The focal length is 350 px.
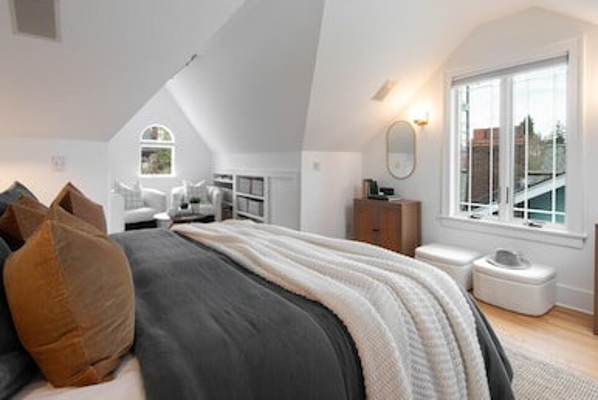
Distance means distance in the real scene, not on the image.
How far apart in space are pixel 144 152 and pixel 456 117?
18.1 ft

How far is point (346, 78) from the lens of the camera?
3.43 m

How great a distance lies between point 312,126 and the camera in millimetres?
3858

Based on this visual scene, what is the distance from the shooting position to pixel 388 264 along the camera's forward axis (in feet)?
5.06

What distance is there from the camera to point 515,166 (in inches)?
130

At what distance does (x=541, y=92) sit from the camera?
3.07 metres

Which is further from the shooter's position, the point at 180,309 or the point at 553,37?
the point at 553,37

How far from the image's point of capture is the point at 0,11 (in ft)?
6.93

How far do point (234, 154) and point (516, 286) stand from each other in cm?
450

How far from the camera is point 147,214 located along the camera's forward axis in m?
5.73

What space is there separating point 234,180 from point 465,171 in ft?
12.1

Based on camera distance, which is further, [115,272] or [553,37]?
[553,37]

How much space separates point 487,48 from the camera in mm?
3330

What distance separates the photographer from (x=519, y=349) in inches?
93.0

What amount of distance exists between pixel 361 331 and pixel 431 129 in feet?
11.0

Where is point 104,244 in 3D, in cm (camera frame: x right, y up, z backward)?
(-56, -12, -104)

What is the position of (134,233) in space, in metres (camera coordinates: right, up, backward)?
(-1.08, -0.20, -2.34)

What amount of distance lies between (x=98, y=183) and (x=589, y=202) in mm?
4442

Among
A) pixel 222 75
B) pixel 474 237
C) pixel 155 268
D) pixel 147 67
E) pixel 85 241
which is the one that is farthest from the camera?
pixel 222 75

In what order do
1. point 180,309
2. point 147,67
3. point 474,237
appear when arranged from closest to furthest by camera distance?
point 180,309 < point 147,67 < point 474,237

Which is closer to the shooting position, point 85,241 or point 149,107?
point 85,241

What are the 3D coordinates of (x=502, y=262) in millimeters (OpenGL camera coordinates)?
(1818, -539, -3102)

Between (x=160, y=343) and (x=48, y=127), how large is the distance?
296 cm
